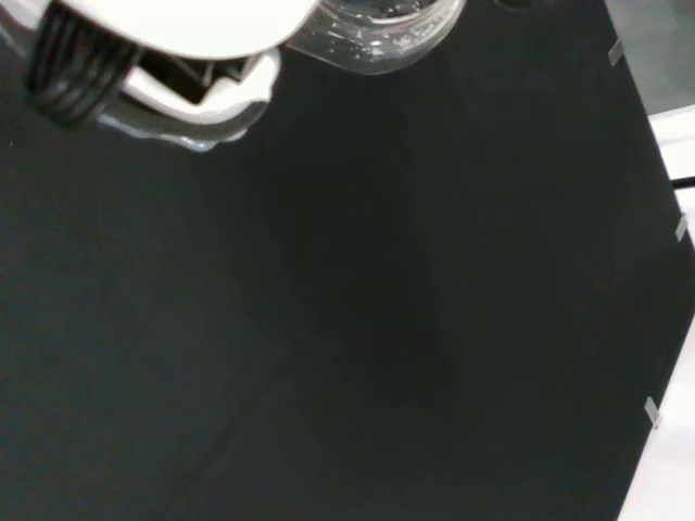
### How distant is pixel (593, 372) from pixel (252, 488)?
(a) 251 centimeters
(b) 143 centimeters
(c) 81 centimeters
(d) 46 centimeters
d

### Guess how far the black cloth at (358, 326) is from the lens.
(a) 451 centimeters
(b) 219 centimeters
(c) 106 centimeters
(d) 52 centimeters
d

### Pixel (669, 284) farther than pixel (593, 372) by?
(a) 15 centimeters
(b) 8 centimeters
a

### Compare the depth of pixel (444, 58) and pixel (252, 488); which is closer to the camera?
(a) pixel (252, 488)
(b) pixel (444, 58)
a

### Pixel (489, 201): more than 50 centimeters from the lens or not?
(a) Yes
(b) No
a

### Estimate the real-world distance between the black cloth at (358, 326) and pixel (669, 284).
(a) 118 centimeters
(b) 58 centimeters
b

### What distance separates pixel (256, 363) from the camera?
(a) 23 centimeters
(b) 45 centimeters
(c) 6 centimeters
(d) 12 centimeters
b

